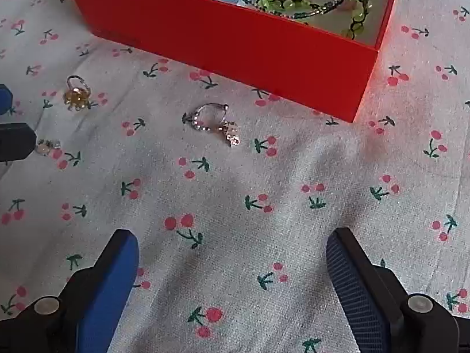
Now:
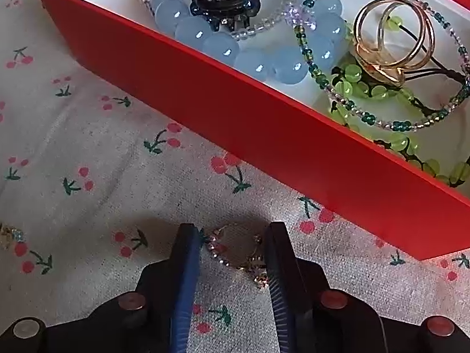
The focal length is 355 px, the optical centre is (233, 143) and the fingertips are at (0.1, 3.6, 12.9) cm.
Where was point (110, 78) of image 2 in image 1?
[117, 38]
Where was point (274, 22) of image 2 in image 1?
out of view
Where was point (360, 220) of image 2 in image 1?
[298, 98]
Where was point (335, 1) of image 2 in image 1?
out of view
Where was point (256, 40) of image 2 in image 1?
out of view
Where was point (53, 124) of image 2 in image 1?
[77, 71]
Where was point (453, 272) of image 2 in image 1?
[380, 128]
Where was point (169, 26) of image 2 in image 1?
out of view
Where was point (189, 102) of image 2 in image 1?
[171, 35]
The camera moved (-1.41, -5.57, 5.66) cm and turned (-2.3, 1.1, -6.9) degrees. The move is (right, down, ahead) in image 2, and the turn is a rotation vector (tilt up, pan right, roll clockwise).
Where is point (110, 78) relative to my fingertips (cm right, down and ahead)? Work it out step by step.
In image 1: (117, 38)
Lens distortion: too large to triangulate
Estimated depth: about 14.6 cm
Right of the camera: about -5.3 cm
Down from the camera: about -2.8 cm
From the fingertips = (right, down, depth) - fingertips = (-5.3, -2.8, 14.6) - (0.1, 3.6, 12.9) = (-5.4, -6.4, 1.7) cm
Between the fingers? no
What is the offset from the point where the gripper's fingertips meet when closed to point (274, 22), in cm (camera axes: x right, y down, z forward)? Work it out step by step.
In image 1: out of view, so can't triangulate
Estimated depth: about 11.2 cm
Right of the camera: about 1.4 cm
Down from the camera: about -4.0 cm
From the fingertips = (right, down, depth) - fingertips = (1.4, -4.0, 11.2) - (0.1, 3.6, 12.9) = (1.3, -7.6, -1.7) cm
Between the fingers? no
